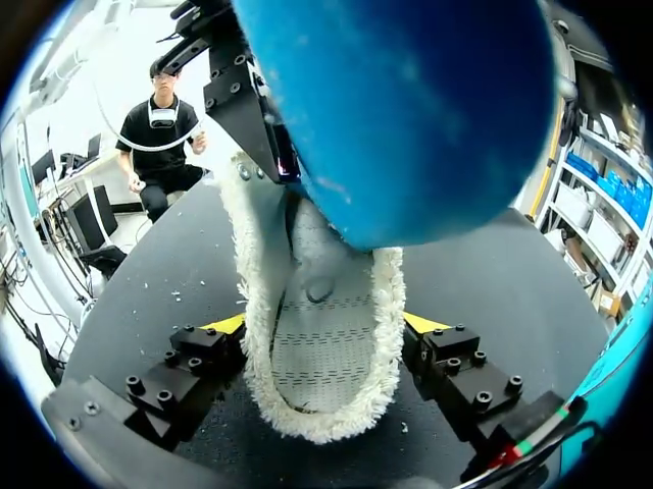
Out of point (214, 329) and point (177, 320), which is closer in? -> point (214, 329)
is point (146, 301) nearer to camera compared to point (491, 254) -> yes
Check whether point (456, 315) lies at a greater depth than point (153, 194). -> no
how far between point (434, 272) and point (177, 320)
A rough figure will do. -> 22 centimeters
